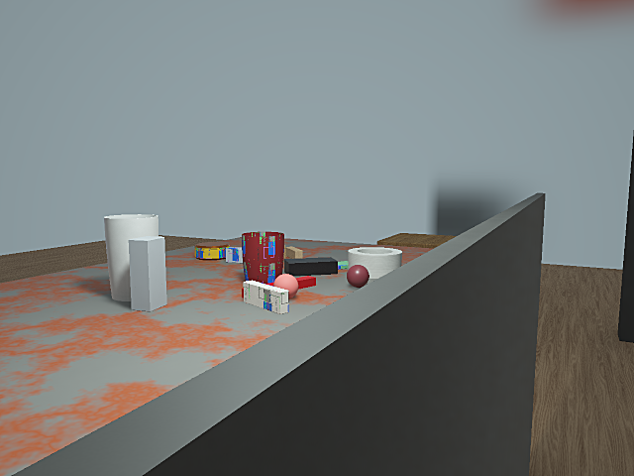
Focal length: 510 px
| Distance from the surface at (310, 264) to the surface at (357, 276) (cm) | 15.6 |
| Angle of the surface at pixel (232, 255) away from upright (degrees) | 0 |
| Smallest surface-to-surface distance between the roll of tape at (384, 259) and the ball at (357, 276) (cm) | 6.5 |
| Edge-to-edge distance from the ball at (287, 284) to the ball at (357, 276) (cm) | 11.6 |
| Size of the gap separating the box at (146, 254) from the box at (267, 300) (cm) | 12.4 |
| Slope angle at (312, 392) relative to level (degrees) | 90 |
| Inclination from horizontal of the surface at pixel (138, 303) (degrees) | 90 |
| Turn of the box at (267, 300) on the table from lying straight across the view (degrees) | 48 |
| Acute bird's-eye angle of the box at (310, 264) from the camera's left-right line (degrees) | 14 |
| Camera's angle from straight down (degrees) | 83 |
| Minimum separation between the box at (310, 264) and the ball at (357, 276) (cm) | 10.7 |
